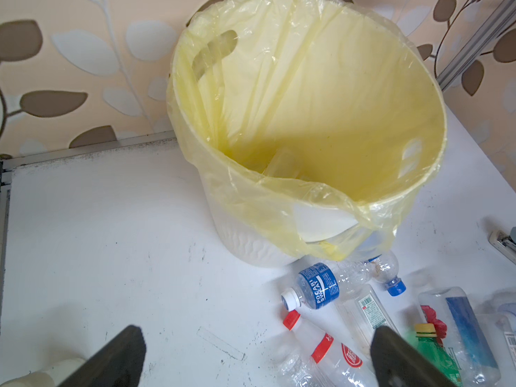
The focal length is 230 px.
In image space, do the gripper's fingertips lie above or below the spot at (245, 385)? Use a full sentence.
The gripper's fingertips appear above the spot at (245, 385) in the picture.
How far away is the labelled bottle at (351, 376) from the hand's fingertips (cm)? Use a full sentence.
The distance from the fingertips to the labelled bottle at (351, 376) is 33.0 cm.
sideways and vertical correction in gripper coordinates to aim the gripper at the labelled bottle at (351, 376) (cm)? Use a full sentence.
To line the gripper up with the labelled bottle at (351, 376) in its own frame, it should move 13.4 cm to the right and 27.0 cm down.
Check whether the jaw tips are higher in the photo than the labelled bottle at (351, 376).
Yes.
